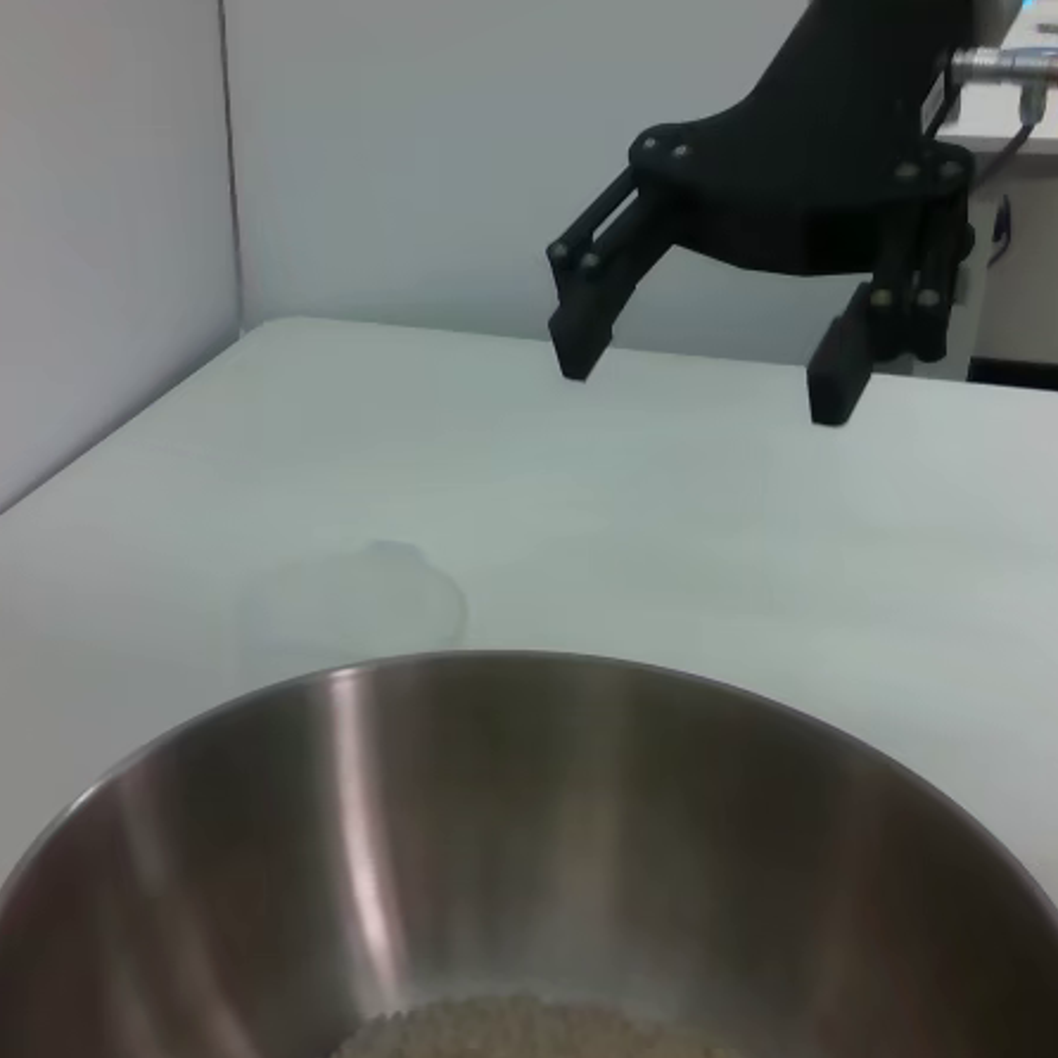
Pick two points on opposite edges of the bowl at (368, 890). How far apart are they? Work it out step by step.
Real span ≈ 21.8 cm
Opposite edges: (1, 888), (1040, 888)
Apparent span = 1040 - 1 = 1039 px
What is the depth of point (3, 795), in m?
0.48
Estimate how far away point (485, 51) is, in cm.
82.6
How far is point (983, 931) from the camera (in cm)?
31.4
